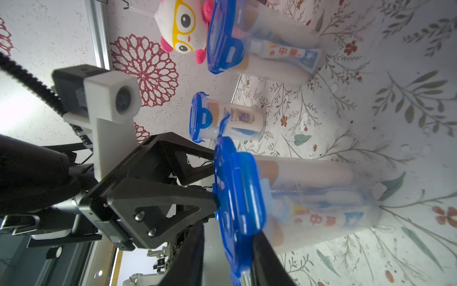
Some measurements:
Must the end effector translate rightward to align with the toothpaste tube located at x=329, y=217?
Yes
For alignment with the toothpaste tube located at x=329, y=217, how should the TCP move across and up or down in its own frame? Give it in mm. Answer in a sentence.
The alignment correction needed for the toothpaste tube located at x=329, y=217 in the gripper frame is 82 millimetres to the right and 23 millimetres down.
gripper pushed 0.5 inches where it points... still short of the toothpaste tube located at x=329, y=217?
Yes
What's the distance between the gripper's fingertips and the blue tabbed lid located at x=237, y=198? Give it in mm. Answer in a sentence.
The gap from the gripper tips to the blue tabbed lid located at x=237, y=198 is around 23 millimetres.
